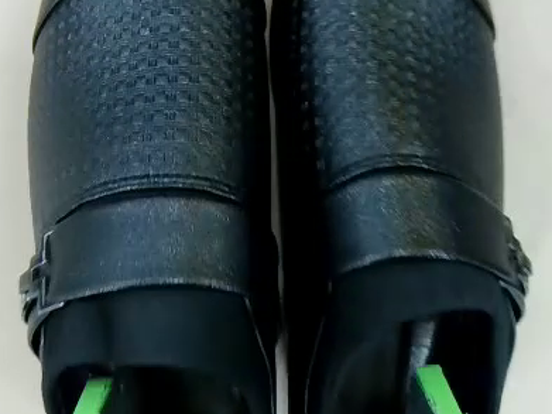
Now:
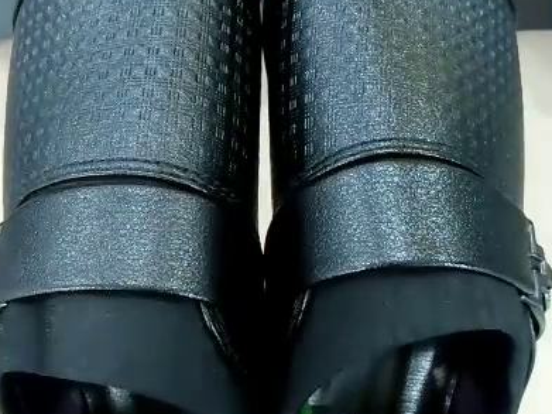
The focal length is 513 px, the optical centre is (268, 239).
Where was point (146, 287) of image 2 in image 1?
moved
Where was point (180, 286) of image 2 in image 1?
moved
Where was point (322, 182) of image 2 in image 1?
moved
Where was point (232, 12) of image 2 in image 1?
moved
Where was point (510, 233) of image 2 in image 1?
on the gripper
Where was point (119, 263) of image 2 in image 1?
moved
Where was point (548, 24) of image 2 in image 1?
out of view
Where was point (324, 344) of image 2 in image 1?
on the gripper
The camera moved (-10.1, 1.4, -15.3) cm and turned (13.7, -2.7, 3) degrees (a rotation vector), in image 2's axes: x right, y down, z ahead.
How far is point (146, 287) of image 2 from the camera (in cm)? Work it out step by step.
Match in image 1: it moved, so can't triangulate
Depth ≈ 9.8 cm
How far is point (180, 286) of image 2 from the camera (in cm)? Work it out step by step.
Match in image 1: it moved, so can't triangulate
Depth ≈ 10.1 cm
